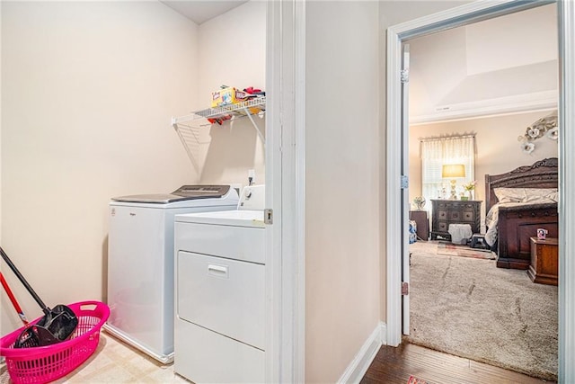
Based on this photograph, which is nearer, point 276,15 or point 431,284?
point 276,15

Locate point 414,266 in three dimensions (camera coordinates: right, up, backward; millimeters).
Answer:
(1648, -967, -3631)

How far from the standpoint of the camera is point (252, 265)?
1168mm

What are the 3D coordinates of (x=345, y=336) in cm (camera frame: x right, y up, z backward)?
(28, -70, -135)

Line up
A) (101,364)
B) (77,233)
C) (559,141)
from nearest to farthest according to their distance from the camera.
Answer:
(559,141) → (101,364) → (77,233)

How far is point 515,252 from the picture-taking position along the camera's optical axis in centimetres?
350

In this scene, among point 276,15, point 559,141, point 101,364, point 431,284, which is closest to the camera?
point 276,15

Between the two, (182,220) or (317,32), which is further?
(182,220)

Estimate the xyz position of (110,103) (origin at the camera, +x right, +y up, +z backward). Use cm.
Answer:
(-137, 68, -217)

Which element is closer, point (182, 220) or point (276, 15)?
point (276, 15)

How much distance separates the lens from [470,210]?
17.0 feet

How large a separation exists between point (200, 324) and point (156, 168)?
62.4 inches

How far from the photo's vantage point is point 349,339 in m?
1.40

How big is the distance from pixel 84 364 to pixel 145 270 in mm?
626

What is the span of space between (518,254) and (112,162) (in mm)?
4550

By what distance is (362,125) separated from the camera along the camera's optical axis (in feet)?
5.16

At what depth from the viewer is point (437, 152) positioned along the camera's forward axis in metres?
5.91

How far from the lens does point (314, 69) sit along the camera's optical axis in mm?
1118

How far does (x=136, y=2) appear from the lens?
231cm

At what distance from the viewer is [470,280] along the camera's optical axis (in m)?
3.08

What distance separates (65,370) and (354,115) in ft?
6.77

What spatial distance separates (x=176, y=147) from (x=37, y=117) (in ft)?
3.29

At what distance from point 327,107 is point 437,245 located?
4.84m
